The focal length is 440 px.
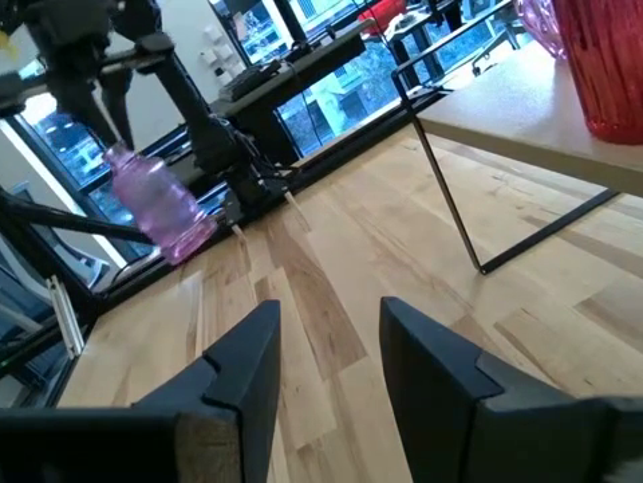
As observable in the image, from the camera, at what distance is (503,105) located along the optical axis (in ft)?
0.806

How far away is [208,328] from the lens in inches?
20.77

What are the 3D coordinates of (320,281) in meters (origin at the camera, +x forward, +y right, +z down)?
(0.488, -0.002, 0.044)

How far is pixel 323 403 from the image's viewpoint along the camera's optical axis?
0.338m

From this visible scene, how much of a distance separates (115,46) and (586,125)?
40.9cm

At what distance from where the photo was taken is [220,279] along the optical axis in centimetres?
63.2

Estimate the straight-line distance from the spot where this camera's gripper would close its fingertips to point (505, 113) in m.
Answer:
0.179

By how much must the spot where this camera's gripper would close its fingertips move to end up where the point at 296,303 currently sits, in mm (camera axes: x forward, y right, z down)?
(363, -30, 49)

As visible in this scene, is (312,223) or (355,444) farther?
(312,223)

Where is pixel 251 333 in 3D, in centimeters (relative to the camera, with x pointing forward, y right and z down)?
(8.1, -1.3, 1.7)

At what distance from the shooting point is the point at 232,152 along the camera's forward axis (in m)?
0.703

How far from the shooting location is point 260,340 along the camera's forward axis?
0.257 ft

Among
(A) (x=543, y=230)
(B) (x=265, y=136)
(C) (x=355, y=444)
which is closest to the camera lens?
(C) (x=355, y=444)

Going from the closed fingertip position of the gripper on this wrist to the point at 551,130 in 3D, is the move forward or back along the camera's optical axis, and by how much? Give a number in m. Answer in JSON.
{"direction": "forward", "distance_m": 0.088}

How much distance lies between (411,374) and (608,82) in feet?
0.447

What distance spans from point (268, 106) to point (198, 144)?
0.473 meters

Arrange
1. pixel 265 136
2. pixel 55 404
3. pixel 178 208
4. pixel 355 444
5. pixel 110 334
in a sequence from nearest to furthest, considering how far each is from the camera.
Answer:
pixel 355 444, pixel 178 208, pixel 55 404, pixel 110 334, pixel 265 136

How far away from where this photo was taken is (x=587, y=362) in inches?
10.38

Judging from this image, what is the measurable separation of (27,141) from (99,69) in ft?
11.959

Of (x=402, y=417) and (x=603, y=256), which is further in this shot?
(x=603, y=256)

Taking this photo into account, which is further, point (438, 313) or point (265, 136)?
point (265, 136)

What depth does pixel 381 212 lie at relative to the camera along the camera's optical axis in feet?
1.802

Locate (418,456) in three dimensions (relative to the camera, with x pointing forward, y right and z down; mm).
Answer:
(82, 18, 40)

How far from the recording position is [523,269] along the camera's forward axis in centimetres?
35.0

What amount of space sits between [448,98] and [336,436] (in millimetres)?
246

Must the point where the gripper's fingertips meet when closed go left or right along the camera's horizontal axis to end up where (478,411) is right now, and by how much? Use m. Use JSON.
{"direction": "right", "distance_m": 0.019}

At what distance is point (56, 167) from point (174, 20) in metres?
1.511
